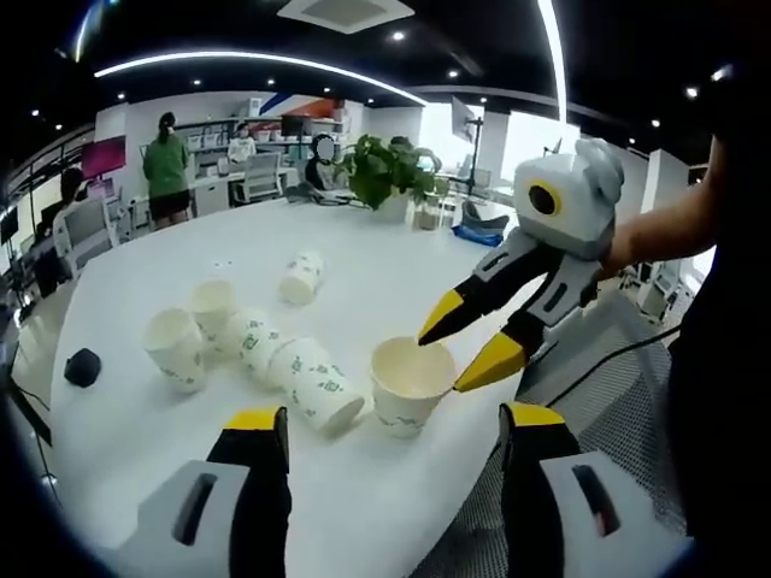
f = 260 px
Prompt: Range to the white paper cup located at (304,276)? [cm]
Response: 38.4

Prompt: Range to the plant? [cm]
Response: 72.3

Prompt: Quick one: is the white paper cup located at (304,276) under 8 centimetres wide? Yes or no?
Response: Yes.

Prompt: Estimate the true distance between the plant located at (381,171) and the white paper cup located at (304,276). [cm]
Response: 49.1

